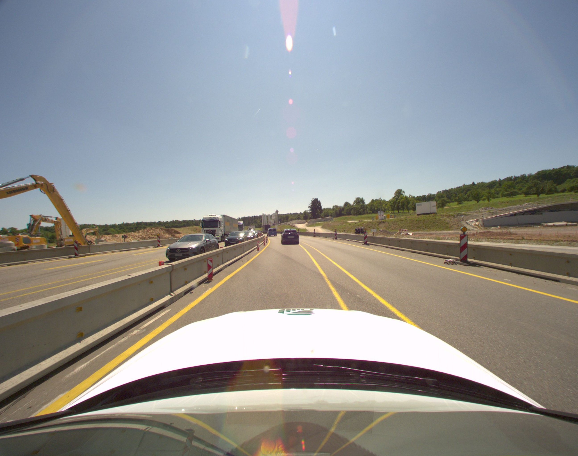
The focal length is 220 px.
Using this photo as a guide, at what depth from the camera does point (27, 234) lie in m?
29.9

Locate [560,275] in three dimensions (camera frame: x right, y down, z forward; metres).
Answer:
(7.05, 1.27, 5.69)

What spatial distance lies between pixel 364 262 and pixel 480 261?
13.8ft

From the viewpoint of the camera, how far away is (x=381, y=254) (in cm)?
1218

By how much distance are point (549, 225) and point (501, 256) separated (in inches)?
1888

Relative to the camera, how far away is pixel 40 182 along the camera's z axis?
20.1 metres

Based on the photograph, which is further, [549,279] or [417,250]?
[417,250]

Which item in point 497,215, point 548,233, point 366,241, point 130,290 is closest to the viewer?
point 130,290

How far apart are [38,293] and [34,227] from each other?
40182mm

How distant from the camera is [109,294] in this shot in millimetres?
3179

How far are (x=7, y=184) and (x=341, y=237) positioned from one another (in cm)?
3257

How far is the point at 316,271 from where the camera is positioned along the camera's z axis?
303 inches

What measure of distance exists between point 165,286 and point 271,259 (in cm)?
700

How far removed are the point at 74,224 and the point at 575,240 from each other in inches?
2028

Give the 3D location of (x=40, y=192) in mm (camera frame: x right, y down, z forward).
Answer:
(-23588, -3163, 20166)

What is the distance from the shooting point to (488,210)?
163 feet

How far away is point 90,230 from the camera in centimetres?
5106

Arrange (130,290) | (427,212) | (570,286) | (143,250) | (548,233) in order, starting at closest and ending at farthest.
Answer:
(130,290)
(570,286)
(143,250)
(548,233)
(427,212)

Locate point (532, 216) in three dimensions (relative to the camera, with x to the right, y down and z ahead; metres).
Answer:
(47.54, -1.89, 42.90)

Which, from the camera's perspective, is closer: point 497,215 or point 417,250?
point 417,250

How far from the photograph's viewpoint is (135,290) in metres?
3.70

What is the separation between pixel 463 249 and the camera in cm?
863

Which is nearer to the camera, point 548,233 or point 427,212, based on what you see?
point 548,233
